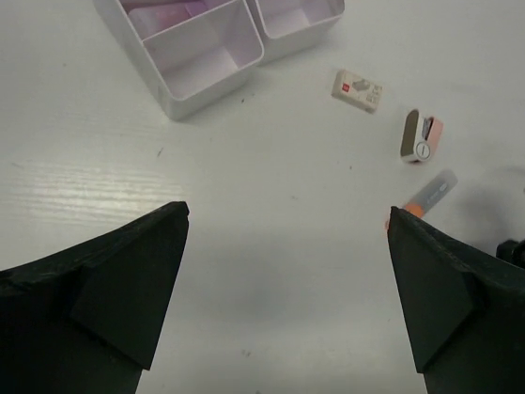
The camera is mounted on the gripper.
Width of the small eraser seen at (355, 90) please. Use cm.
3.2
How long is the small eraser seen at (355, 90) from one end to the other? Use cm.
5.6
